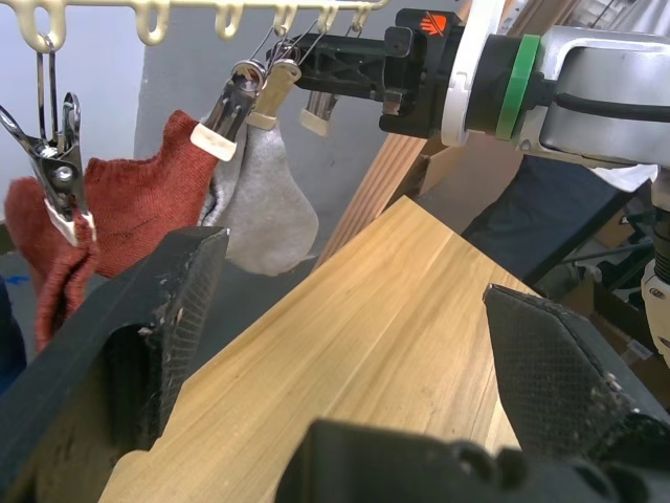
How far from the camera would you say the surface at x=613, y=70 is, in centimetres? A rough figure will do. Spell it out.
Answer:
Seventeen centimetres
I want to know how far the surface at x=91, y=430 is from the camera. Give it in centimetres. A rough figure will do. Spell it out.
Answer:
Six centimetres
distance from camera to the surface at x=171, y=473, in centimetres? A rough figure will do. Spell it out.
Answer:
Twenty-five centimetres
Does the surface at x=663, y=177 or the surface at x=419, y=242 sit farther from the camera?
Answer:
The surface at x=419, y=242
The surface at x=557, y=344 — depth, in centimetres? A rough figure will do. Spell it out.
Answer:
Eight centimetres
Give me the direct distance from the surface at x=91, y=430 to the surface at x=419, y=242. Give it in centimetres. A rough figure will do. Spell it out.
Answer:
Fifty centimetres
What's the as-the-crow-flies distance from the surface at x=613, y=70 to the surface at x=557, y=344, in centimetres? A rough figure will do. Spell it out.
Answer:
Sixteen centimetres
